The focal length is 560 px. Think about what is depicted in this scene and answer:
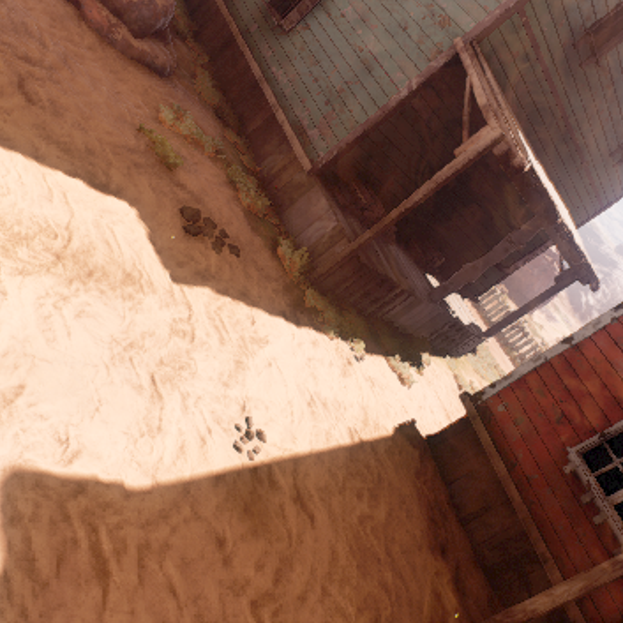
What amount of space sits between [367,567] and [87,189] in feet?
15.0

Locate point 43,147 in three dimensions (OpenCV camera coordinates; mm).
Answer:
(-2572, -1605, 5449)

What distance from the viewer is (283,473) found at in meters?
5.34

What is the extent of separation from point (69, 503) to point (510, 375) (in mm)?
6335

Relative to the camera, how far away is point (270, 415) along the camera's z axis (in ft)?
18.8

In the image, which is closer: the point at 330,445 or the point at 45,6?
the point at 330,445

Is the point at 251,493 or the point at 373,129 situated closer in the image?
the point at 251,493

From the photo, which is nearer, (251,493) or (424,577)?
(251,493)

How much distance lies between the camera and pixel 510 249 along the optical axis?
10191 millimetres

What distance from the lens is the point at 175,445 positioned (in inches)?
177

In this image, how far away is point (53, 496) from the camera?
11.3 feet

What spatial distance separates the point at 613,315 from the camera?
751 centimetres

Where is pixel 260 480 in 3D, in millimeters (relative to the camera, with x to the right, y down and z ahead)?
(-429, 1444, 5059)

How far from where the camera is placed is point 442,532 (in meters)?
7.33

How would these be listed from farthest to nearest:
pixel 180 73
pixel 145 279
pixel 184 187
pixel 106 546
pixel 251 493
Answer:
pixel 180 73, pixel 184 187, pixel 145 279, pixel 251 493, pixel 106 546

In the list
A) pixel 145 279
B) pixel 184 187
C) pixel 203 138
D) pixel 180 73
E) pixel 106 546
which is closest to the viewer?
pixel 106 546

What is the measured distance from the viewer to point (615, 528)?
6.63 metres

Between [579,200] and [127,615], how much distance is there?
43.9 feet

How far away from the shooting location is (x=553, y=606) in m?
5.19

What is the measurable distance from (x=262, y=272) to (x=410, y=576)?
159 inches

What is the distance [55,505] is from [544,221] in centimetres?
845

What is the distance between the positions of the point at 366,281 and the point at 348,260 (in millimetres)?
727

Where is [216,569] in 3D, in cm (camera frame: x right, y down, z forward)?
(-65, 176, 409)
